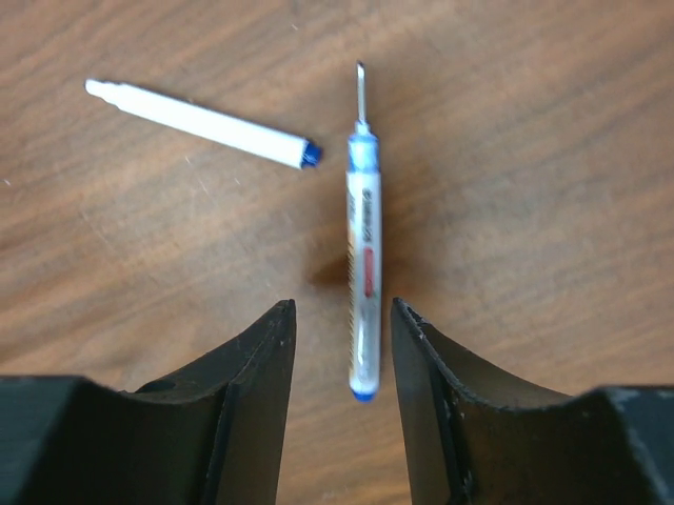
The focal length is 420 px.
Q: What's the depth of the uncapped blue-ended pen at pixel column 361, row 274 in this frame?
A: 5.9 in
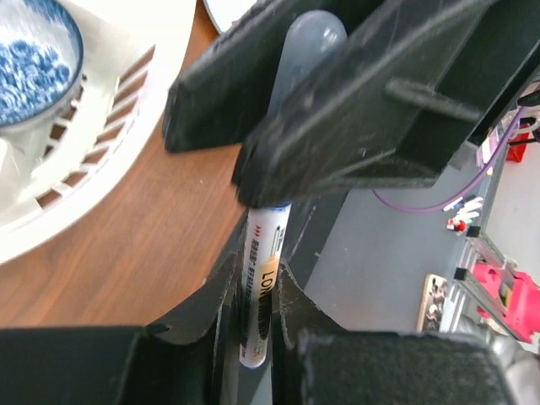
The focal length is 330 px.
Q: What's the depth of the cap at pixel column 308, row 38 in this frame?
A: 2.7 in
